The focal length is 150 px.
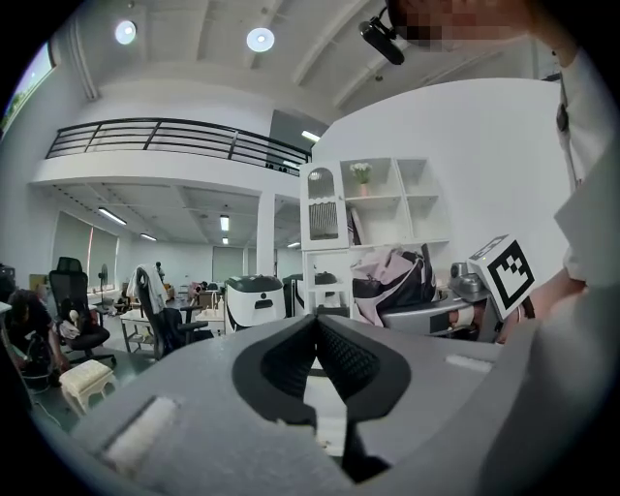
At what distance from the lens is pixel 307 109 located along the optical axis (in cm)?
294.2

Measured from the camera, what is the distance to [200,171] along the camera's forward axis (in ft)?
5.465

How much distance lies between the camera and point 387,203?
3.173 ft

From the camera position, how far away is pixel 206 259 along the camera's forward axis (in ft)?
16.472

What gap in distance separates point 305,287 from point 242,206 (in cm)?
286.4

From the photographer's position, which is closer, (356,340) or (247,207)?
(356,340)

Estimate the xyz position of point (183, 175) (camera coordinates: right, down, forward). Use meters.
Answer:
(-1.803, -0.979, 1.546)

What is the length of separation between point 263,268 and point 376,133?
2.265 meters

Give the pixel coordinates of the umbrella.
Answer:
(392, 280)

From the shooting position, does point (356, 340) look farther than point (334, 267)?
No

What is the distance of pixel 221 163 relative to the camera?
1.832 m

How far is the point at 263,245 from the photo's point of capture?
2058 millimetres

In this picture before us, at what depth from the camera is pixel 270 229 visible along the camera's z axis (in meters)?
2.153

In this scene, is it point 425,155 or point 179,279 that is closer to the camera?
point 425,155

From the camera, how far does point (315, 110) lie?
3041 millimetres

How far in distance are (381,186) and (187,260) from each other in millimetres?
6529

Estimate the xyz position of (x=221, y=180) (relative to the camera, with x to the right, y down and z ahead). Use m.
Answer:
(-1.315, -0.942, 1.825)

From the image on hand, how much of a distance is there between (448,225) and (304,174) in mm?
1023
